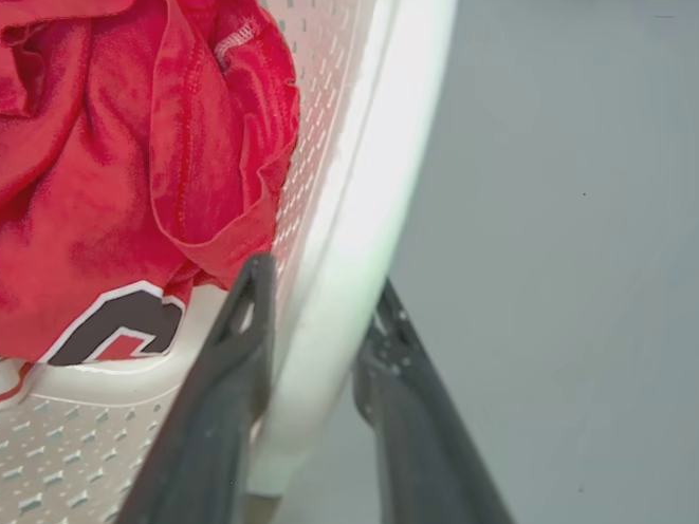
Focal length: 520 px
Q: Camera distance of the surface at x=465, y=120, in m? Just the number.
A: 0.489
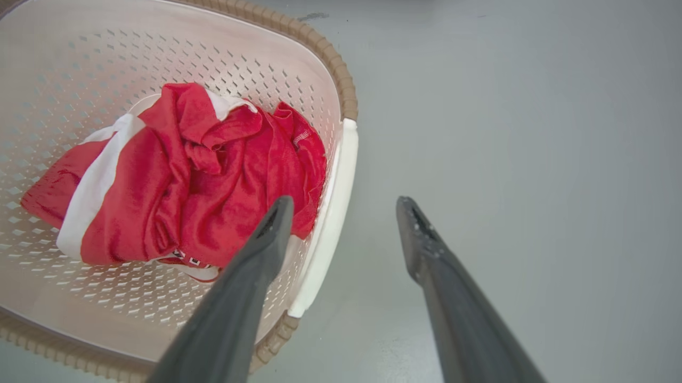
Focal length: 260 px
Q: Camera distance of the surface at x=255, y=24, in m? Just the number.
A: 0.195
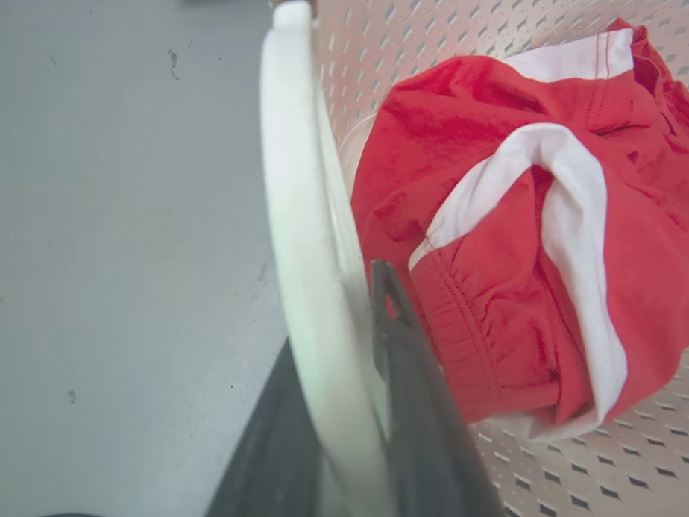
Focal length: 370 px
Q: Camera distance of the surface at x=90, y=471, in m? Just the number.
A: 0.442
